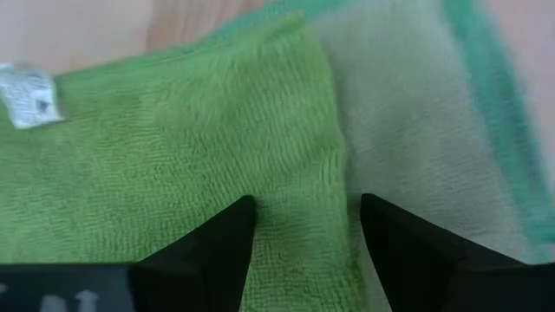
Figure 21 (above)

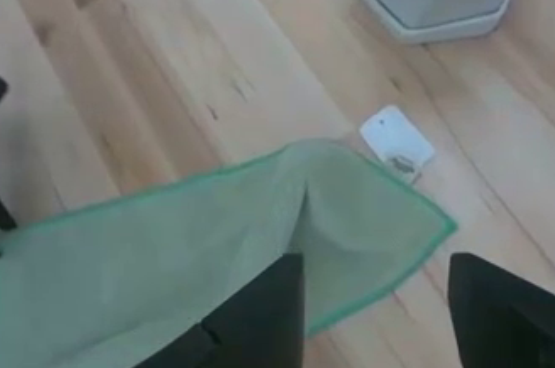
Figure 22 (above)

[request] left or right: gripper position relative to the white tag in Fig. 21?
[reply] right
